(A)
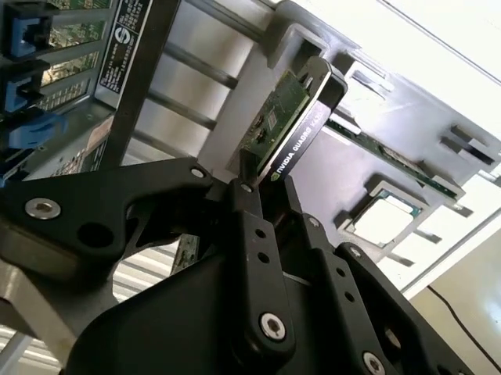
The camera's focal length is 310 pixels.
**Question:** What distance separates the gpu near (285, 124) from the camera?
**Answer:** roughly 13.2 centimetres

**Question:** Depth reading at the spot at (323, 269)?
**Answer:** roughly 9.0 centimetres

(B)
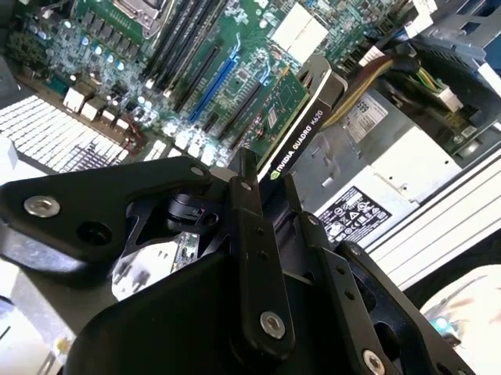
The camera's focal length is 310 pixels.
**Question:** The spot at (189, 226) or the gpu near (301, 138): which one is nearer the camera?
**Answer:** the spot at (189, 226)

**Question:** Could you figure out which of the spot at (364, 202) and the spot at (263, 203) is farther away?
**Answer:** the spot at (364, 202)

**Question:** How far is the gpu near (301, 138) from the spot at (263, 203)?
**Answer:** roughly 3.5 centimetres

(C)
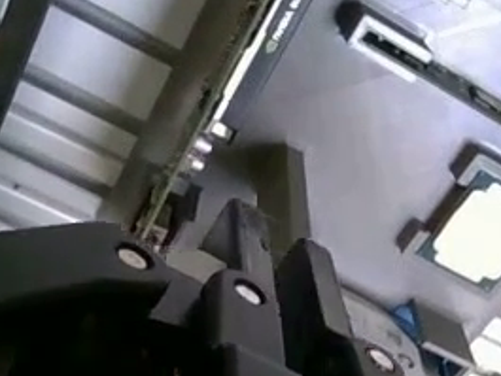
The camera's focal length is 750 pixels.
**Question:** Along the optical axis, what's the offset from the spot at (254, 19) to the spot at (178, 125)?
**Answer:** roughly 9.1 centimetres

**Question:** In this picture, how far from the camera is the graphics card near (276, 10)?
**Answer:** roughly 26.9 centimetres

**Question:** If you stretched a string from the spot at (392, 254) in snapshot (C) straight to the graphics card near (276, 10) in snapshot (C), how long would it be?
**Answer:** roughly 16.8 centimetres

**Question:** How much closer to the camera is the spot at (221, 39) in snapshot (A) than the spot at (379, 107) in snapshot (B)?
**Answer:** 5.5 centimetres

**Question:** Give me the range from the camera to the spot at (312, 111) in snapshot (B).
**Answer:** roughly 12.6 centimetres

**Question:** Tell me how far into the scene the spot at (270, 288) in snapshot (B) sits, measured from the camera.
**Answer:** roughly 7.2 centimetres

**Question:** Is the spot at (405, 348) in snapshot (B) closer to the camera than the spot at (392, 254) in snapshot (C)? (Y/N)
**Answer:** Y

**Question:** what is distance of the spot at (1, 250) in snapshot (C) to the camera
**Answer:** roughly 9.7 centimetres

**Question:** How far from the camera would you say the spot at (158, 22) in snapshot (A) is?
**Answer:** roughly 20.6 centimetres

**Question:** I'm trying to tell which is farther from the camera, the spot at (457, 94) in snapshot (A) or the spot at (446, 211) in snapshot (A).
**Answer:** the spot at (446, 211) in snapshot (A)

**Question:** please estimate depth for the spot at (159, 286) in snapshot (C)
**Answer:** roughly 11.3 centimetres

